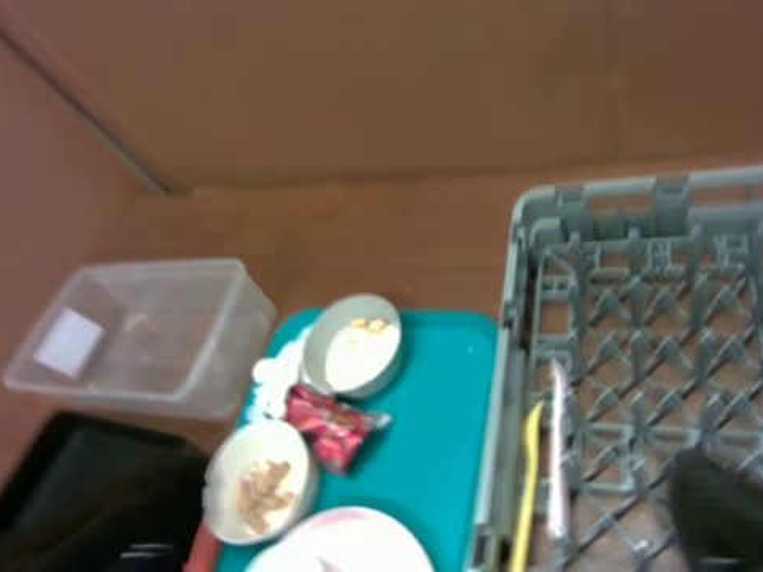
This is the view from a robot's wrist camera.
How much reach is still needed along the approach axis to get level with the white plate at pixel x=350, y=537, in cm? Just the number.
26.6
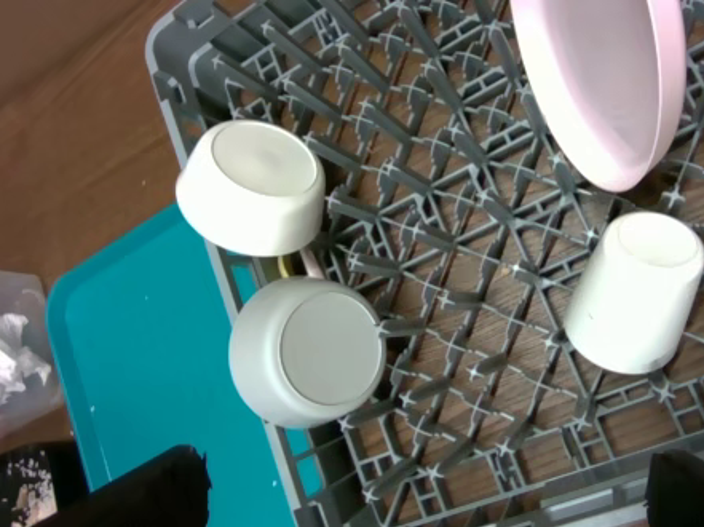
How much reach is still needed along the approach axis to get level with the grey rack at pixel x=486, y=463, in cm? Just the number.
24.4
